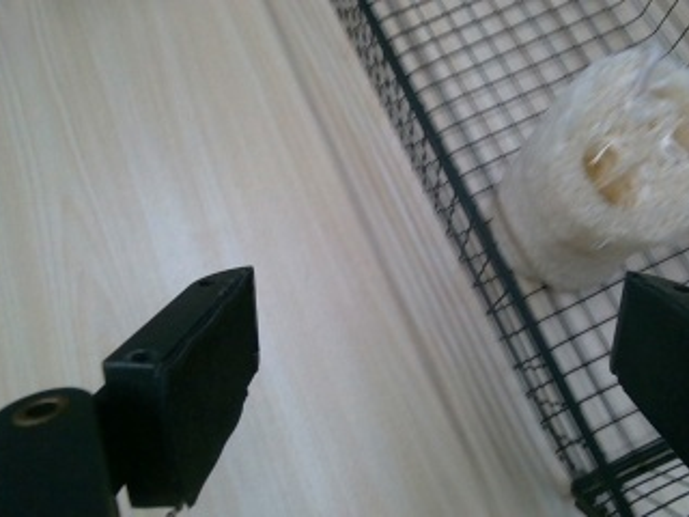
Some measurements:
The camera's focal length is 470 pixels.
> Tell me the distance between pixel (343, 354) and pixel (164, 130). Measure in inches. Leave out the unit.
6.1
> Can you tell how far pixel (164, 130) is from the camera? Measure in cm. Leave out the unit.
26.2
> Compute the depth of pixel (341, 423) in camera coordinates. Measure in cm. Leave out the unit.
21.0
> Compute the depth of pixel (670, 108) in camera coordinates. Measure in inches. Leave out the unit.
5.4
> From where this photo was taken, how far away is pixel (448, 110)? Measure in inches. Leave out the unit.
9.4
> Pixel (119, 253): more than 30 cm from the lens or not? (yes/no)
no
